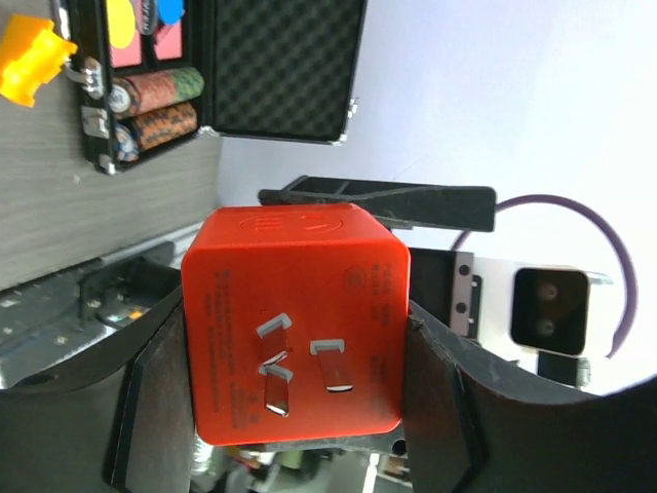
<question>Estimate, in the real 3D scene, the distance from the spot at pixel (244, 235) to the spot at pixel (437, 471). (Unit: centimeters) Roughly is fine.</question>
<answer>7 centimeters</answer>
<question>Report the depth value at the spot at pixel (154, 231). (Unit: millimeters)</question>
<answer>642 millimeters</answer>
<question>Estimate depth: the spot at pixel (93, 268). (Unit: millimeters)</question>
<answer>524 millimeters</answer>
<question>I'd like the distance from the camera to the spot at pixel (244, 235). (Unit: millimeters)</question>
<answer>118 millimeters</answer>
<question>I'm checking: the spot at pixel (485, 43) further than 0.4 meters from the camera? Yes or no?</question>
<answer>yes</answer>
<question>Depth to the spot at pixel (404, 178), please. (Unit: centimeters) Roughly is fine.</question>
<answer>81 centimeters</answer>
